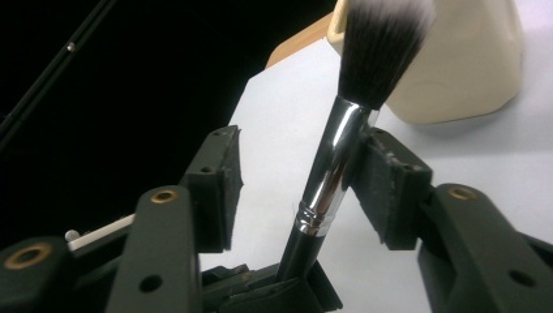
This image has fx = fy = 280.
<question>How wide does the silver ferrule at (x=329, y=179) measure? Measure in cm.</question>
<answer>1.2 centimetres</answer>
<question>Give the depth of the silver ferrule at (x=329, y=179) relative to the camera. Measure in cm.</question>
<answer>8.5 centimetres</answer>
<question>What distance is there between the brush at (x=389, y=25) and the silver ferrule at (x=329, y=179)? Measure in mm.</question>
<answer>44 millimetres</answer>
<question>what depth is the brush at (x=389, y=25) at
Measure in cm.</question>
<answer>6.2 centimetres</answer>
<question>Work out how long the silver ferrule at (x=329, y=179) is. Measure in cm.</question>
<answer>4.2 centimetres</answer>
